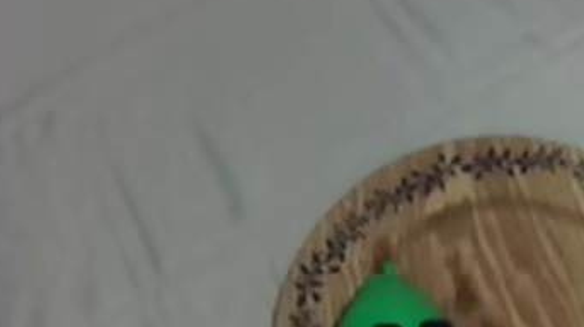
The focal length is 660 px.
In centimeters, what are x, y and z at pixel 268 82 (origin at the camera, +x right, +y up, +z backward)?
(-2.1, 7.1, -58.0)

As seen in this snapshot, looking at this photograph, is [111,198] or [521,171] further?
[111,198]

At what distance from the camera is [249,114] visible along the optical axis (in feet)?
1.866

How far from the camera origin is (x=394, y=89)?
54.9cm

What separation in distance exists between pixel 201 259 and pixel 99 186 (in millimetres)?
124

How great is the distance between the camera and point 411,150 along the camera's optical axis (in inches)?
20.19

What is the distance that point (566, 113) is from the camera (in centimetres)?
49.8

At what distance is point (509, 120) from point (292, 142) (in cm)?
17.9

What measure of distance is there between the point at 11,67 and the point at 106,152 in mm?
118

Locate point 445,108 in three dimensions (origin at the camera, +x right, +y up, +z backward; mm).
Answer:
(126, 46, -532)

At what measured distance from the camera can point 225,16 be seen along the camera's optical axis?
610 millimetres

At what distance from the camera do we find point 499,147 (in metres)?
0.490

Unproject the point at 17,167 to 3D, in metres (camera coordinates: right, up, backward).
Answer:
(-0.263, -0.004, -0.592)

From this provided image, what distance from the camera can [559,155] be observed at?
47.4 cm

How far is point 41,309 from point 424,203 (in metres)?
0.322

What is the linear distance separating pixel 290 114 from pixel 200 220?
4.63 inches

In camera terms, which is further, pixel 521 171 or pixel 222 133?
pixel 222 133

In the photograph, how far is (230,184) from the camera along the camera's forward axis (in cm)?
54.1

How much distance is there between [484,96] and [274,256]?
0.705 ft

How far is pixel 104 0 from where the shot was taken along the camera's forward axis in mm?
548
